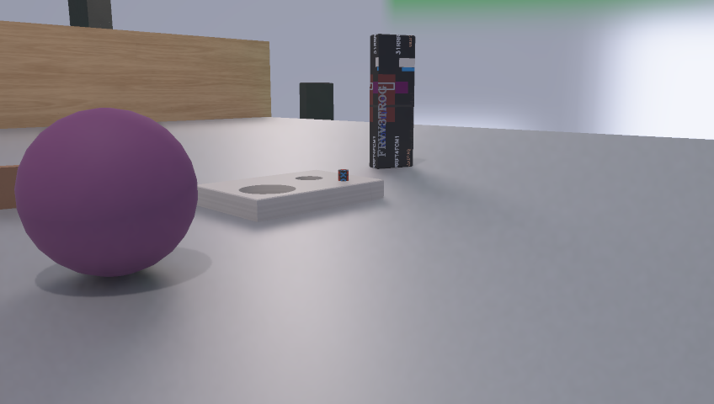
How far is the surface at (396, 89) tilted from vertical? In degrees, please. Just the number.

0

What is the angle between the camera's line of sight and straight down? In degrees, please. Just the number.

79

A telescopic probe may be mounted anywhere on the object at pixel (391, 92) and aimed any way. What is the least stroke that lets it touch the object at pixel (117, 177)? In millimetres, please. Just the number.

257

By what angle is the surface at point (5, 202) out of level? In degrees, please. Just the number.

90

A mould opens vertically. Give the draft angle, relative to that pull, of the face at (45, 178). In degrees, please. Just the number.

15

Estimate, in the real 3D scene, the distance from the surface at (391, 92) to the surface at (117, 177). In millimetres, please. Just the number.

314

